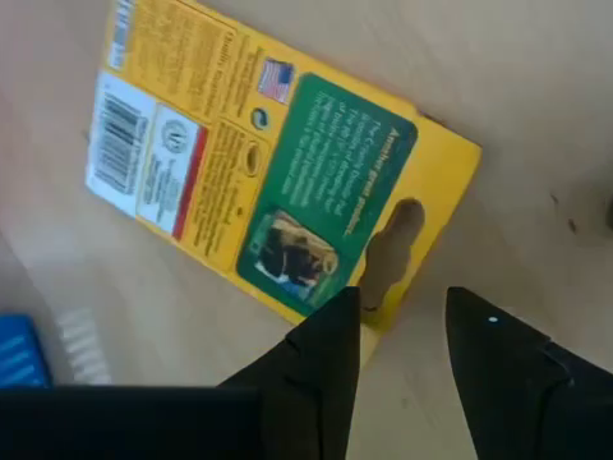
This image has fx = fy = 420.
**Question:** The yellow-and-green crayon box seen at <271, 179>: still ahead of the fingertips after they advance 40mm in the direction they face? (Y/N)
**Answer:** N

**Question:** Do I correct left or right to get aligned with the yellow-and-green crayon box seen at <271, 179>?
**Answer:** left

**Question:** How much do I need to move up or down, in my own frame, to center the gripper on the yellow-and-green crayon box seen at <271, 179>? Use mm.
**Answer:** up by 30

